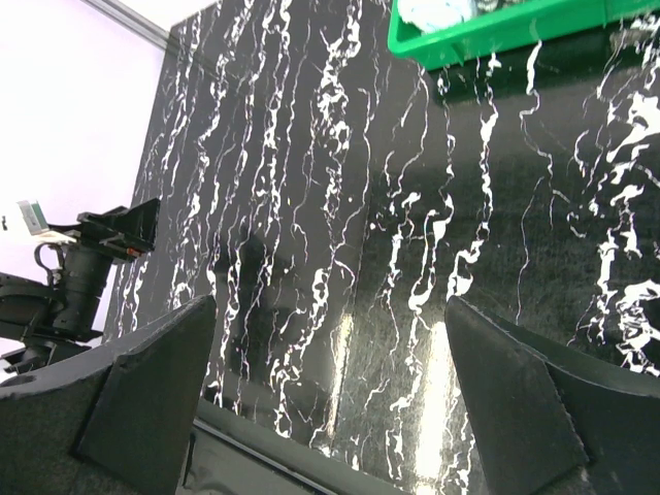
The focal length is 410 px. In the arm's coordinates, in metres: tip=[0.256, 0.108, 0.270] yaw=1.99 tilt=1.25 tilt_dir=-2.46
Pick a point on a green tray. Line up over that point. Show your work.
Green tray: pixel (521, 25)
Where the gripper would land: (512, 341)
Error right in the picture ~ 0.054 m
Error up in the picture ~ 0.268 m
Picture right, in the arm's axes = (cos(yaw), sin(yaw)) = (cos(1.99), sin(1.99)) = (-0.407, 0.913)
Picture up, in the arm's axes = (-sin(yaw), cos(yaw)) = (-0.913, -0.407)
Move = error right * picture right + error up * picture up = 0.054 * (-0.407, 0.913) + 0.268 * (-0.913, -0.407) = (-0.267, -0.060) m
Target = tip + move = (0.256, 0.108) + (-0.267, -0.060) = (-0.011, 0.048) m
Distance to move = sqrt((-0.267)**2 + (-0.060)**2) = 0.274 m
Already lined up (within 0.02 m)? 0.274 >= 0.02, so no
